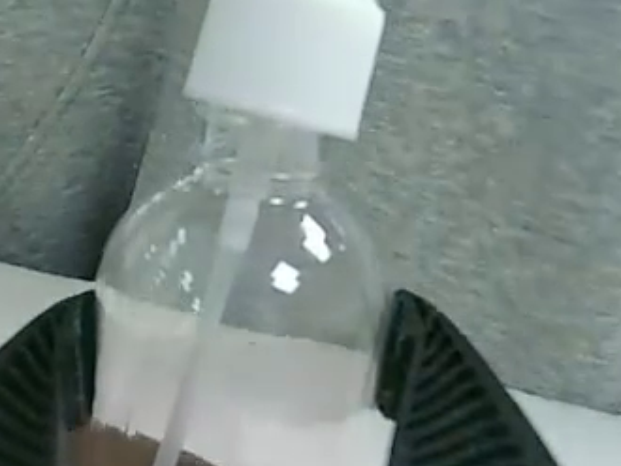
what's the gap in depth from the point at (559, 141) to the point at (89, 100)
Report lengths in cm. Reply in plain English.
The depth offset of the point at (89, 100) relative to the point at (559, 141) is 5 cm.
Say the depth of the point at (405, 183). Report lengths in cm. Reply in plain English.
Seen from the camera, the point at (405, 183) lies at a depth of 29 cm.
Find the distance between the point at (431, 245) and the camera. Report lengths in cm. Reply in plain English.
The picture puts the point at (431, 245) at a depth of 30 cm.
